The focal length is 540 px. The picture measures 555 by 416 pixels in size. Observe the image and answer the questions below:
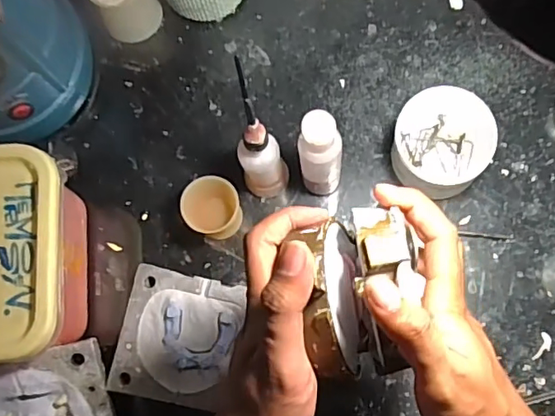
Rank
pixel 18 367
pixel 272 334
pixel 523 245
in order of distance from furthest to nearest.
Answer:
1. pixel 523 245
2. pixel 18 367
3. pixel 272 334

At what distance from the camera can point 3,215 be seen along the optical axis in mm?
465

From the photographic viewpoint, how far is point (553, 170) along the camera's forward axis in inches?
21.04

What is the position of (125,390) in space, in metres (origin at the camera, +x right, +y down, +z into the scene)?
(-0.132, 0.162, 0.476)

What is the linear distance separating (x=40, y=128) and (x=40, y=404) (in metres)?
0.261

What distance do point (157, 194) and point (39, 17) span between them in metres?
0.178

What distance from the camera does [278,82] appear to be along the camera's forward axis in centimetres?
58.4

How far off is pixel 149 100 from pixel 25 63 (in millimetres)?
120

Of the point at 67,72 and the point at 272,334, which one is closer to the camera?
the point at 272,334

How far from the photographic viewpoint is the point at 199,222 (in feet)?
1.669

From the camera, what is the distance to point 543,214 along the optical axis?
20.64 inches

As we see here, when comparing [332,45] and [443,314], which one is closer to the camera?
[443,314]

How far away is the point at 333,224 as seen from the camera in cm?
32.5

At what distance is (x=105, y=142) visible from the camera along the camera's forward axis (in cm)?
58.6

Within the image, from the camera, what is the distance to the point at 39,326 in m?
0.430

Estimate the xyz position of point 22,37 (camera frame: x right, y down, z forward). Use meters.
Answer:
(-0.206, -0.137, 0.493)

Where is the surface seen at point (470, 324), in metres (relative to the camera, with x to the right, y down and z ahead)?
(0.107, 0.064, 0.280)

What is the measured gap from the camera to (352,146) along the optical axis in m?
0.559

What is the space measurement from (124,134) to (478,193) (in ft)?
1.208

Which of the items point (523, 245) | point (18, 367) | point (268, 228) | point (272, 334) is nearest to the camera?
point (272, 334)

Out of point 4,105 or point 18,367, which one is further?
point 4,105

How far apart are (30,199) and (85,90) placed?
161 millimetres

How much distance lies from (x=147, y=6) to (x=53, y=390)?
39.6cm
